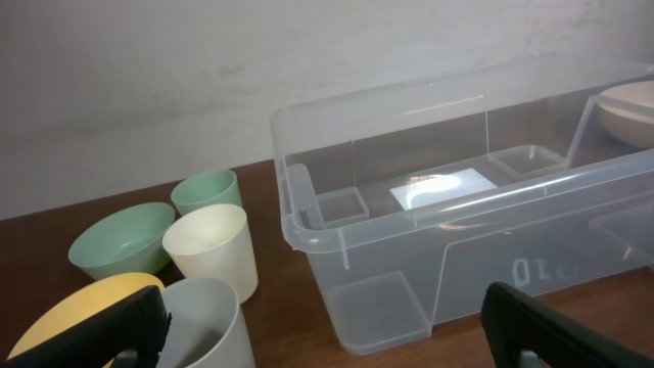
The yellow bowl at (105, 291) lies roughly 313 millimetres from the fingertips.
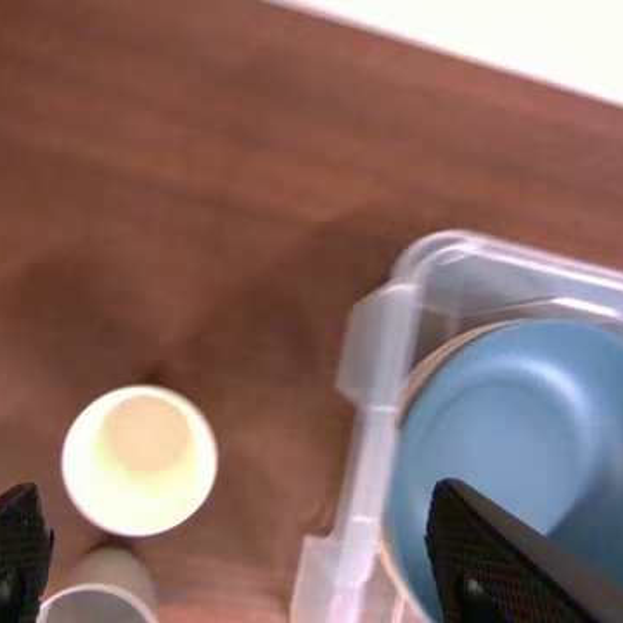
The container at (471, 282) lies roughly 259 millimetres from the fingertips.
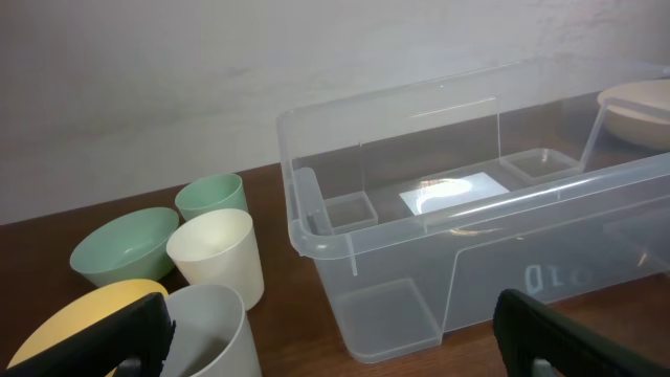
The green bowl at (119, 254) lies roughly 441 millimetres from the fingertips.
